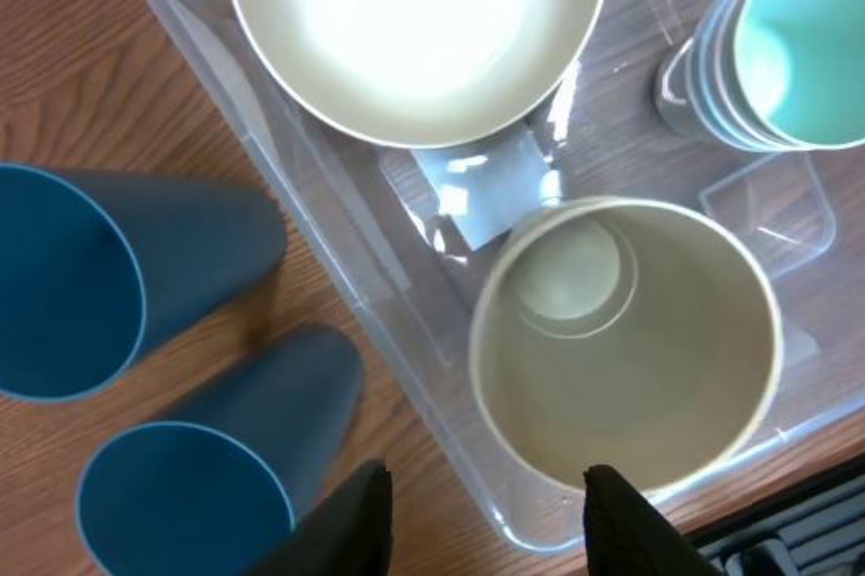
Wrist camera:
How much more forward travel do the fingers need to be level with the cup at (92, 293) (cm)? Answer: around 17cm
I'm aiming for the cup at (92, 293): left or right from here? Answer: left
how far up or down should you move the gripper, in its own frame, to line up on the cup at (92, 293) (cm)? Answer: down: 4cm
